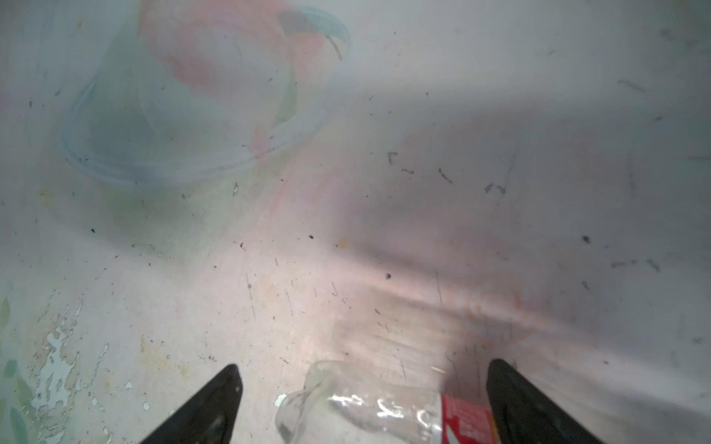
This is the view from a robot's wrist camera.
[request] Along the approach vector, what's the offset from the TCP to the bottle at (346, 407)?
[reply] 1.1 inches
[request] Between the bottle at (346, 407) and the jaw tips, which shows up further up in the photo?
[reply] the jaw tips
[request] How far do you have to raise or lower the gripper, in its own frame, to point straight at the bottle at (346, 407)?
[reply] down: 2.7 inches
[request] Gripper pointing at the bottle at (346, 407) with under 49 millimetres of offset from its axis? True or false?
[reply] false
